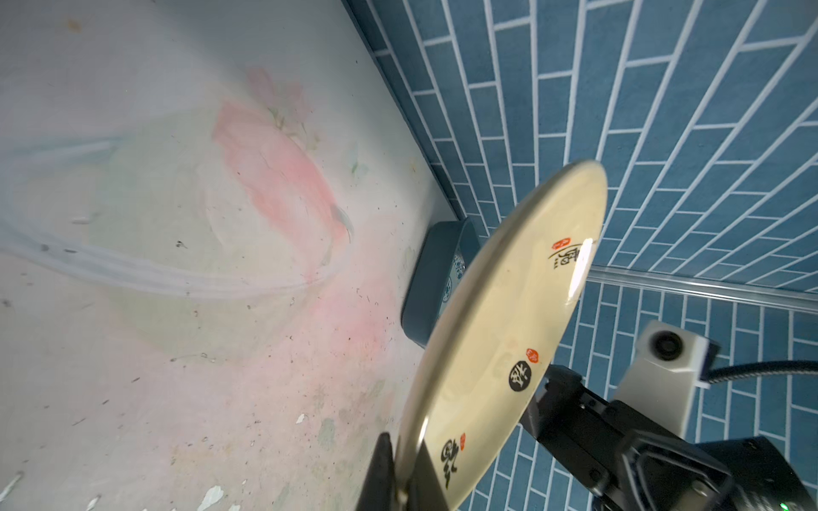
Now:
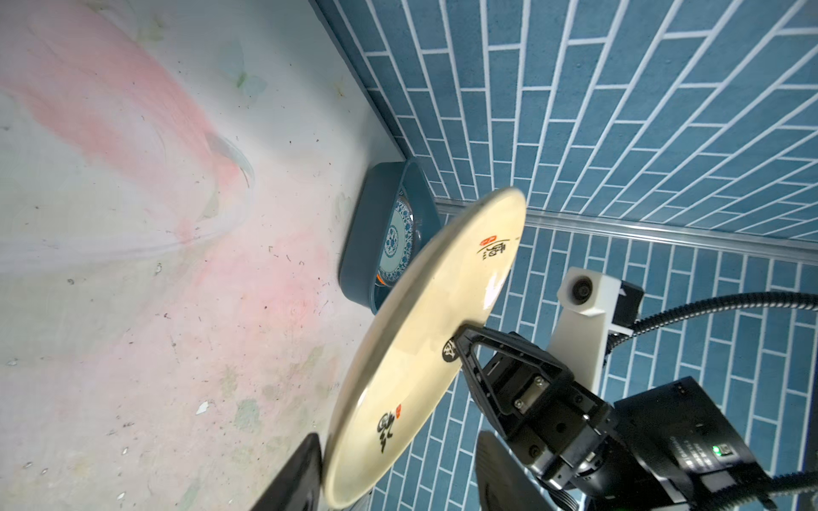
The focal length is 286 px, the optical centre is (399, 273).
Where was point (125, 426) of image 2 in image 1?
[256, 423]
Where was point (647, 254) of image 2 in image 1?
[707, 311]
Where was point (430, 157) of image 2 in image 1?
[480, 215]
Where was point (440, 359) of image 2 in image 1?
[506, 387]
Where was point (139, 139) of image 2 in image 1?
[296, 212]
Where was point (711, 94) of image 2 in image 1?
[748, 169]
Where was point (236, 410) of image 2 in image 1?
[320, 426]
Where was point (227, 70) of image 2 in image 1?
[347, 162]
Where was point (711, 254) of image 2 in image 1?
[781, 315]
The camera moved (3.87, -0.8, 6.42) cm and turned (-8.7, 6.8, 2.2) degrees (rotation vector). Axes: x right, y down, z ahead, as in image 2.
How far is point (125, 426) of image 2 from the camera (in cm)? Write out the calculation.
Same point in image 1: (256, 423)
Lens distortion: small, but non-square pixels can throw off triangulation
Depth ≈ 21.9 cm
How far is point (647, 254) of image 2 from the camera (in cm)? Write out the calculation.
Same point in image 1: (707, 311)
Lens distortion: small
With the camera's turn undone = (707, 311) rotated by (8.7, -6.8, -2.2) degrees = (641, 256)
Shift in x = 641 − 647 = -6 px, too small to triangulate
Depth ≈ 66.7 cm
